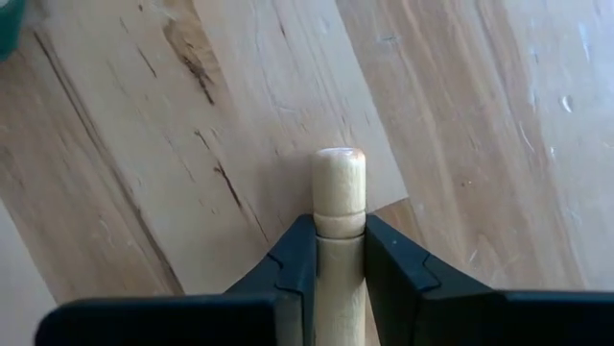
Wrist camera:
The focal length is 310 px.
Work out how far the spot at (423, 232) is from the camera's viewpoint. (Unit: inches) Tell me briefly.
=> Measured from the camera, the spot at (423, 232) is 4.1 inches away.
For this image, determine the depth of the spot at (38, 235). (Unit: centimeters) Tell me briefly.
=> The distance between the lens and the spot at (38, 235) is 9.8 centimeters.
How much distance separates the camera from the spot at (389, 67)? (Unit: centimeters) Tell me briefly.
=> In camera coordinates, the spot at (389, 67) has a depth of 9.8 centimeters.
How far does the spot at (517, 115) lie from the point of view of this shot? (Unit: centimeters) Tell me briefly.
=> From where the picture was taken, the spot at (517, 115) is about 10.1 centimeters away.
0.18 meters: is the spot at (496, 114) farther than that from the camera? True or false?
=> false
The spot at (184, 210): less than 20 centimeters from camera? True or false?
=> true
